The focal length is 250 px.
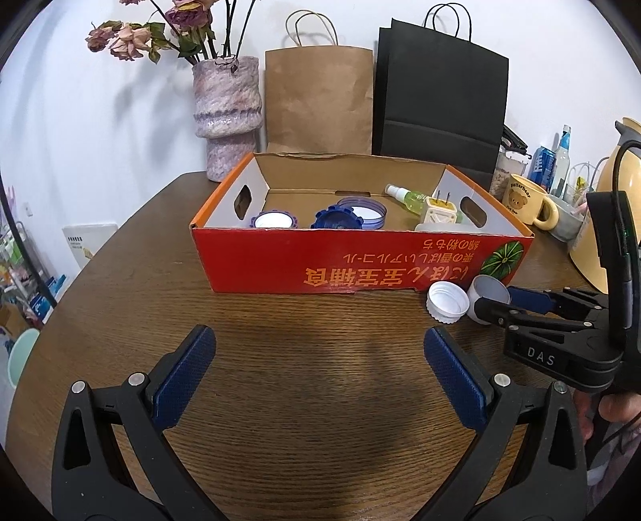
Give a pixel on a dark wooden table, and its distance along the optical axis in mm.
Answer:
[305, 400], 139 mm

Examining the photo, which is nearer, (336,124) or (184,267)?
(184,267)

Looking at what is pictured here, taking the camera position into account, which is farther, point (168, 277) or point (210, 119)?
point (210, 119)

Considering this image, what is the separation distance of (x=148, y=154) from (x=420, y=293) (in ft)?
2.181

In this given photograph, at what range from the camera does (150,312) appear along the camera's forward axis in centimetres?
18.4

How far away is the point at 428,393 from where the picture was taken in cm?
14.0

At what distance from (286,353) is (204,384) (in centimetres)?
6.4

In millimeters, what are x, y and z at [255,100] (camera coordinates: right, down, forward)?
(-112, -272, 368)

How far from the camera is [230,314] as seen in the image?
0.635 ft

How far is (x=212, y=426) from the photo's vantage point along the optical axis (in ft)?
0.384

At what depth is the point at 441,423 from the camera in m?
0.121

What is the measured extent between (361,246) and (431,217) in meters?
0.136

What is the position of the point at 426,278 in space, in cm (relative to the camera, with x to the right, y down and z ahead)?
(9.7, 2.2, 20.7)

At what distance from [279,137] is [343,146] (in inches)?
4.88

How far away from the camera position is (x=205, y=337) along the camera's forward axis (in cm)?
9.5

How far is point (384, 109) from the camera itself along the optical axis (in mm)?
353

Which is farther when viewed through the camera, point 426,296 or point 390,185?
point 390,185

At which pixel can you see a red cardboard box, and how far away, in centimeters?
(360, 264), 19.3 centimeters

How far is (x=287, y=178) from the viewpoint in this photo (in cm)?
37.4
